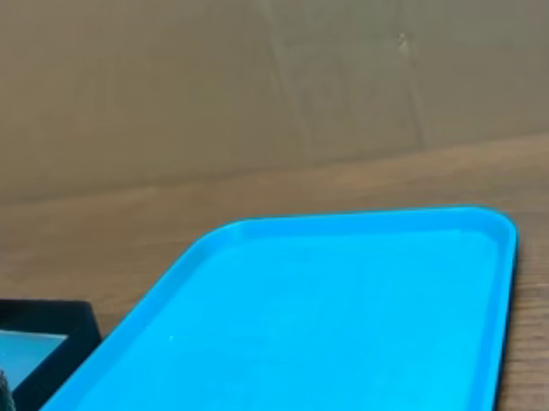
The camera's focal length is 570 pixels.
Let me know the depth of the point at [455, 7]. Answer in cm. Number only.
54.4
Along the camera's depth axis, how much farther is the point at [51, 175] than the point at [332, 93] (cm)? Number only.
27.2
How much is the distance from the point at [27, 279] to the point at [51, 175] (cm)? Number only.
29.3
